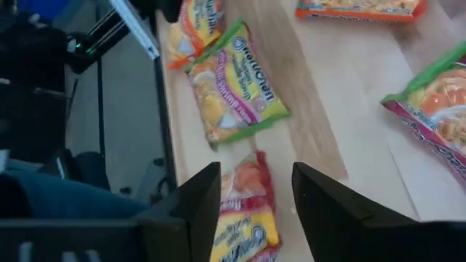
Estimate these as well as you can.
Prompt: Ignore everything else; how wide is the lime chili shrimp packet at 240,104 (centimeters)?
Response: 10.2 centimeters

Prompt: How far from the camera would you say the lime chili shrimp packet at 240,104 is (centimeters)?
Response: 29.7 centimeters

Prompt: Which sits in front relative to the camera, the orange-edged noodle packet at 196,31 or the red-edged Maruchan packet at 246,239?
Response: the red-edged Maruchan packet

